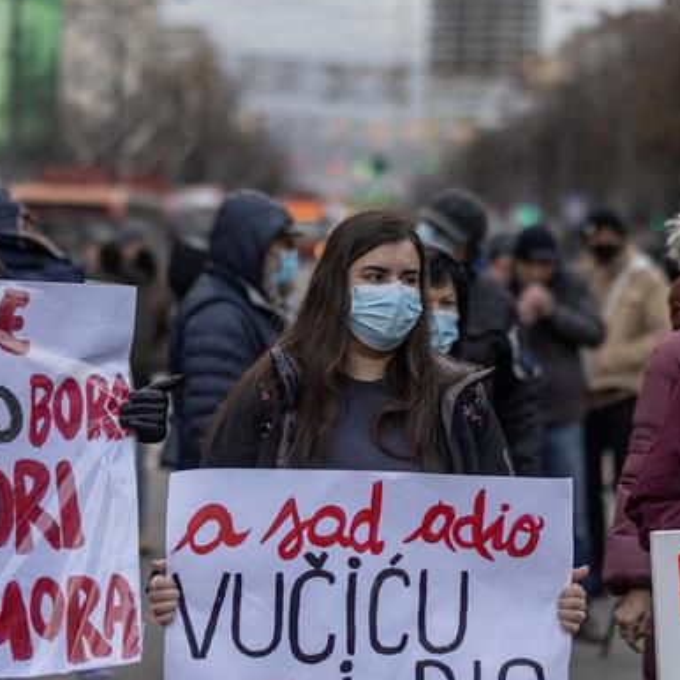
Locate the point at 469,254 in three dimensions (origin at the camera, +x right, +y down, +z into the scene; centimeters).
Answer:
(48, -31, 913)

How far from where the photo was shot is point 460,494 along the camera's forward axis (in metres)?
5.05

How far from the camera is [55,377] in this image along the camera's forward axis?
538 centimetres

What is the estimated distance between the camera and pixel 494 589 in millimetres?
5055

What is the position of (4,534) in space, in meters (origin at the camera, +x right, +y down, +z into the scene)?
(-0.71, 0.41, 5.27)

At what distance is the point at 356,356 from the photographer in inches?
201

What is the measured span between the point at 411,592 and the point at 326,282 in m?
0.66

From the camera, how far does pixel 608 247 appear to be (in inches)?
495

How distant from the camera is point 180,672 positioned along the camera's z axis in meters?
5.02

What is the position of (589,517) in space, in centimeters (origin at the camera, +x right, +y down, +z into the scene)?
(123, 87, 1225)

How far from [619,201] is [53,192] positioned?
24.8 m

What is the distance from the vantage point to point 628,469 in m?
5.97

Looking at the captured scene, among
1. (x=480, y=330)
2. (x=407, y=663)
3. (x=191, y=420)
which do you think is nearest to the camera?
(x=407, y=663)

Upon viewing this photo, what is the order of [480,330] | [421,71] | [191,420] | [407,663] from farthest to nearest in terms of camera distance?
[421,71] → [480,330] → [191,420] → [407,663]

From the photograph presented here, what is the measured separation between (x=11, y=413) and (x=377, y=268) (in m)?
0.86

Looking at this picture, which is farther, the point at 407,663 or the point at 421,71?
the point at 421,71

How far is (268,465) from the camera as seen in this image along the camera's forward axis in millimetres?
5119

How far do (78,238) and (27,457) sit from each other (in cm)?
4666

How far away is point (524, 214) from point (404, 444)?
4666 centimetres

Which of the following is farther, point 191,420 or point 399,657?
point 191,420

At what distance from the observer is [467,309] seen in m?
7.98

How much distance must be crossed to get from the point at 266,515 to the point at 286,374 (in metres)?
0.29
